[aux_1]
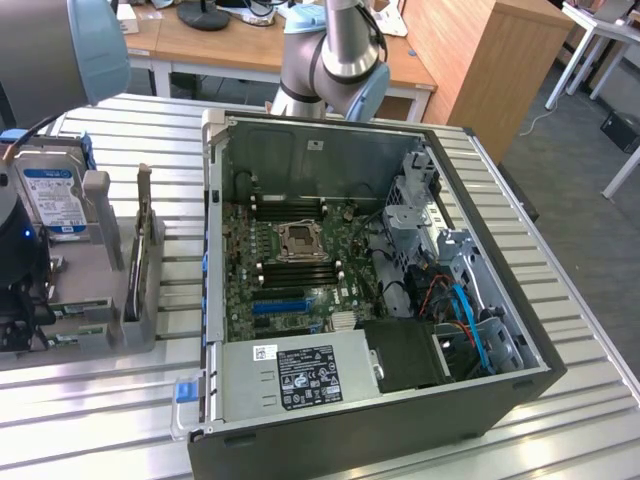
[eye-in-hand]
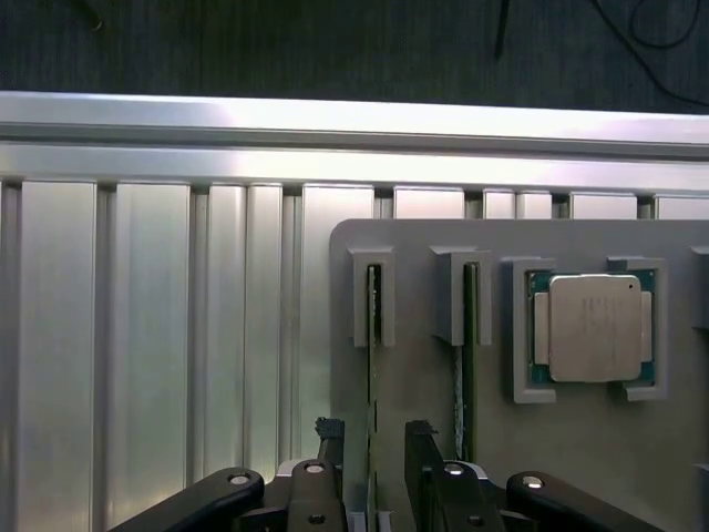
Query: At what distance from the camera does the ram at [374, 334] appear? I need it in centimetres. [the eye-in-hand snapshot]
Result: Close to 16.3 centimetres.
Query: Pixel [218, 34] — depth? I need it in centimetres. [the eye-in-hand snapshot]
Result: Pixel [218, 34] sits about 101.9 centimetres away.
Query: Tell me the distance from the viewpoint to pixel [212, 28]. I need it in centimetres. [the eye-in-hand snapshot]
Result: I'd say 101.8 centimetres.
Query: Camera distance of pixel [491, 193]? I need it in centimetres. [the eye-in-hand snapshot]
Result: Approximately 19.3 centimetres.
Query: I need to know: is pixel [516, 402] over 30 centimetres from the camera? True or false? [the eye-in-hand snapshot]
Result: false
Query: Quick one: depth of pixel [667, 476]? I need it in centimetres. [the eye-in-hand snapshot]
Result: The camera is 18.9 centimetres from pixel [667, 476].
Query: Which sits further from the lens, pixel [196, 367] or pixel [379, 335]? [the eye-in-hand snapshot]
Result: Pixel [196, 367] sits farther back.
